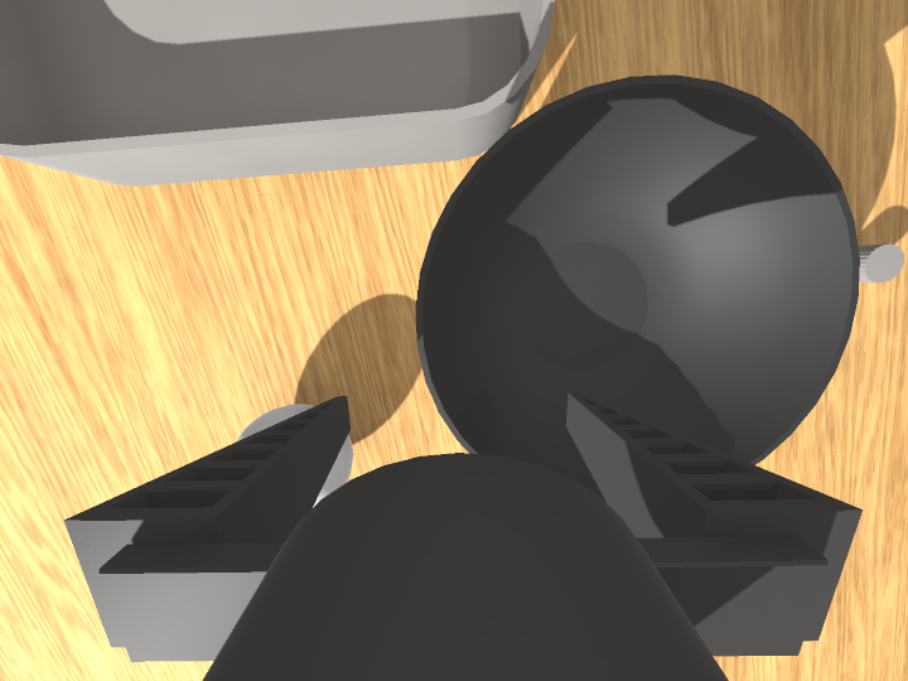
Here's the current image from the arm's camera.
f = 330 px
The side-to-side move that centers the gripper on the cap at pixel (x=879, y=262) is 9 inches to the right.
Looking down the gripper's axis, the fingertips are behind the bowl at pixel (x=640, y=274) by 3 inches.
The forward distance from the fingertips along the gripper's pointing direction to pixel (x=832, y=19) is 3 inches.
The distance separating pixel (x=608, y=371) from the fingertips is 5 inches.
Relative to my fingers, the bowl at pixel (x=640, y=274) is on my right.
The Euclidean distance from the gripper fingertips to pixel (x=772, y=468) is 10 inches.
